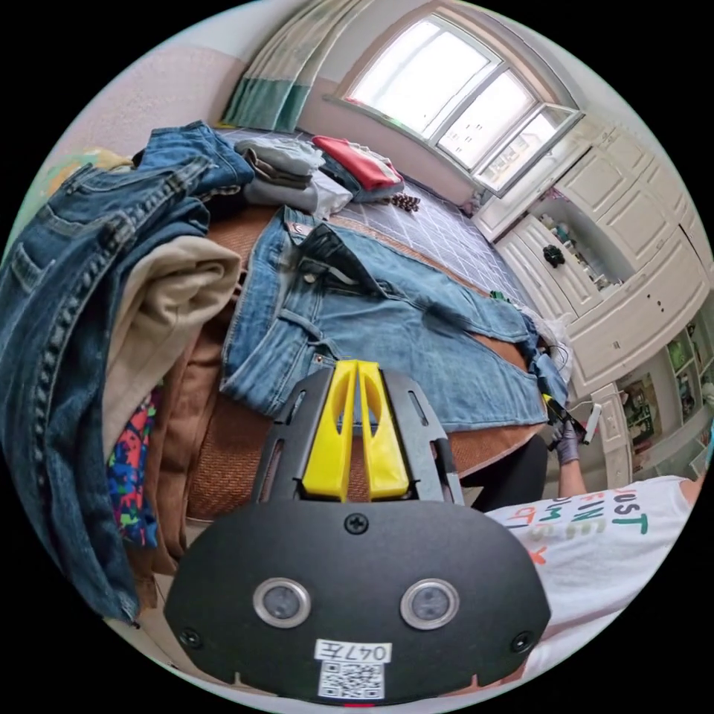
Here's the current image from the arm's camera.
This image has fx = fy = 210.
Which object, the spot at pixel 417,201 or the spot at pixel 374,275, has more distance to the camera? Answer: spot at pixel 417,201
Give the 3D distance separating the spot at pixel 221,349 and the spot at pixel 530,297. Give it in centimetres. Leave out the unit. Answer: 320.4
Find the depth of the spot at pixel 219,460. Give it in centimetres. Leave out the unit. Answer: 28.5
